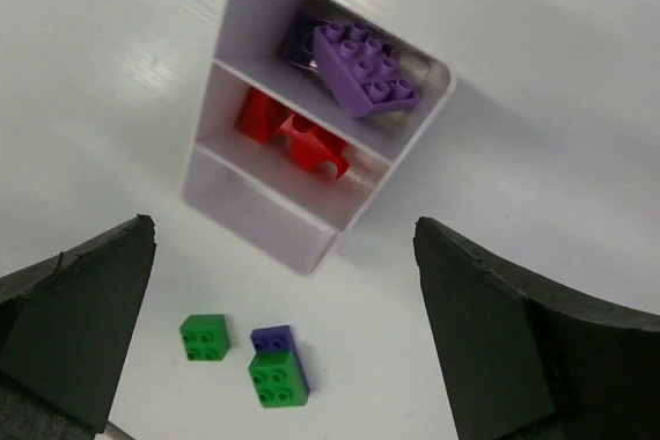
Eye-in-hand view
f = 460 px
If the true camera distance of the purple brick at x=366, y=68 were mistakenly recorded as the distance of the lone green brick at x=204, y=338, would the recorded value for the lone green brick at x=204, y=338 be too high or too low?
Answer: Too low
Is it untrue that the purple brick at x=366, y=68 is not left of the lone green brick at x=204, y=338?
Answer: No
Should I advise someone starting from the lone green brick at x=204, y=338 to search to the left in the image for the purple brick at x=366, y=68?
Answer: No
